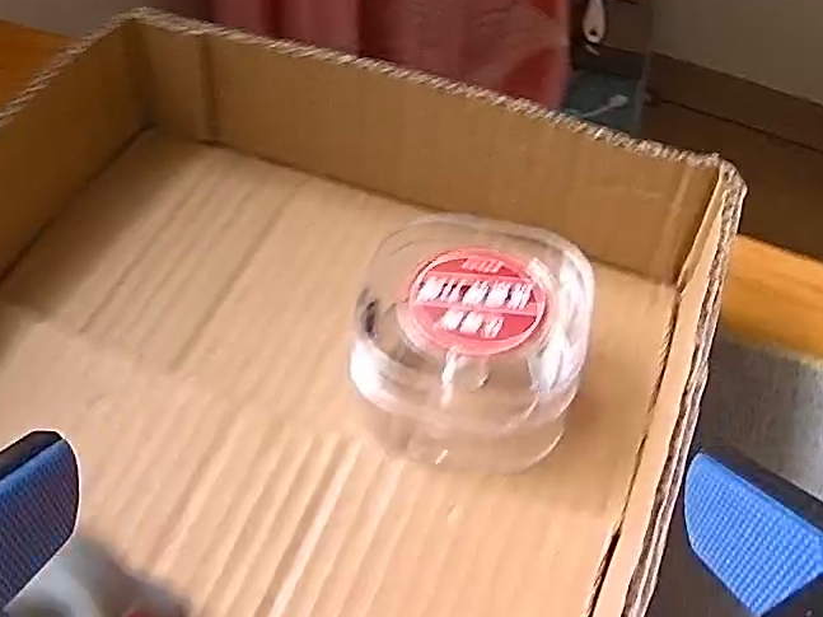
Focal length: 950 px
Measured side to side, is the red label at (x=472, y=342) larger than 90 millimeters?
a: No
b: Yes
a
